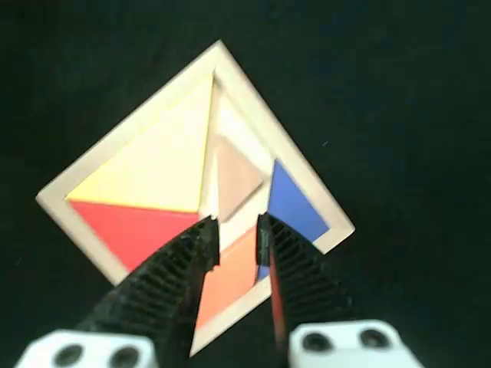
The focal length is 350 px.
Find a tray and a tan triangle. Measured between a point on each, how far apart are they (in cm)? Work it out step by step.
Tray: pixel (126, 126), depth ~ 18.0 cm
Tan triangle: pixel (235, 177), depth ~ 19.0 cm
Difference across the image ~ 6.1 cm
Depth difference = 19.0 - 18.0 = 1.0 cm
Distance = sqrt(difference across the image**2 + depth difference**2) = sqrt(6.1**2 + 1.0**2) = 6.2 cm
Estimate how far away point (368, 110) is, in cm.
18.8
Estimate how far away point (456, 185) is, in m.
0.20
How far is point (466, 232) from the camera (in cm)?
20.8
